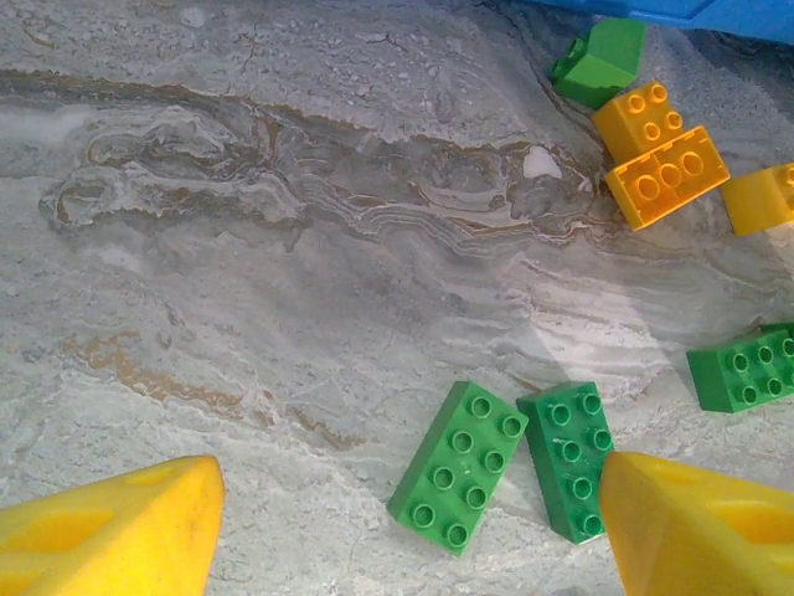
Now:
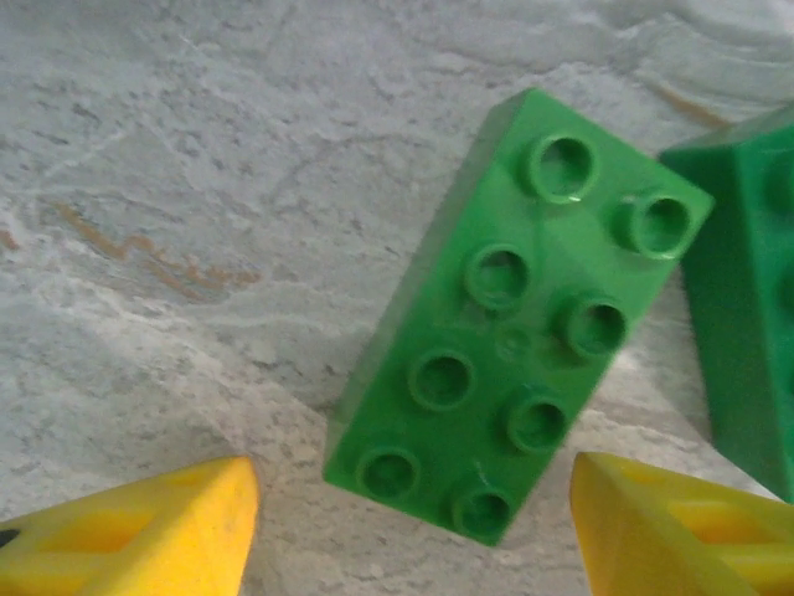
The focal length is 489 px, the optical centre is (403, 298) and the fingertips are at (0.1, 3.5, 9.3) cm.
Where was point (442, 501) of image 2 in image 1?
[442, 528]
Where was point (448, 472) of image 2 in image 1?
[444, 515]
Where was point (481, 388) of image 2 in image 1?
[456, 482]
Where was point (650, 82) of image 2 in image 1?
[510, 374]
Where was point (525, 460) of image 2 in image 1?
[473, 512]
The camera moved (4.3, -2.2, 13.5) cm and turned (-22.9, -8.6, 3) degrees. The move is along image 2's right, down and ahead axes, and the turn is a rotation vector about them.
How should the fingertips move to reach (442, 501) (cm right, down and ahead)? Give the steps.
In image 1: (442, 528)
Lens distortion: small
Without the rotation = (442, 528) rotated by (22.9, 8.6, -3) degrees = (517, 316)
Parallax in y = 316 - 501 = -185 px
Pixels from centre = 316 - 298 = 18 px
Depth = (focal length * move down - pixels from centre * move ahead) / parallax = (489 * (-2.2) - 18 * 13.5) / (-185) = (-1075.8 - 243) / (-185) = -1318.8 / (-185) = 7.1 cm
Right of the camera = (x - centre x) * depth / focal length = (442 - 403) * 7.1 / 489 = 0.6 cm
Down from the camera = (y - centre y) * depth / focal length = (501 - 298) * 7.1 / 489 = 2.9 cm
From the fingertips = (right, down, depth) - fingertips = (0.6, 2.9, 7.1) - (0.1, 3.5, 9.3) = (0.5, -0.6, -2.2) cm
Between the fingers? maybe
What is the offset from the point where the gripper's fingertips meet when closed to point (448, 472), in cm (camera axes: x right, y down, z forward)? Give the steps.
In image 1: (444, 515)
Lens distortion: small
Without the rotation = (444, 515) rotated by (22.9, 8.6, -3) degrees = (519, 305)
Parallax in y = 305 - 472 = -167 px
Pixels from centre = 305 - 298 = 7 px
Depth = (focal length * move down - pixels from centre * move ahead) / parallax = (489 * (-2.2) - 7 * 13.5) / (-167) = (-1075.8 - 94.5) / (-167) = -1170.3 / (-167) = 7.0 cm
Right of the camera = (x - centre x) * depth / focal length = (448 - 403) * 7.0 / 489 = 0.6 cm
Down from the camera = (y - centre y) * depth / focal length = (472 - 298) * 7.0 / 489 = 2.5 cm
From the fingertips = (right, down, depth) - fingertips = (0.6, 2.5, 7.0) - (0.1, 3.5, 9.3) = (0.5, -1.0, -2.3) cm
Between the fingers? no
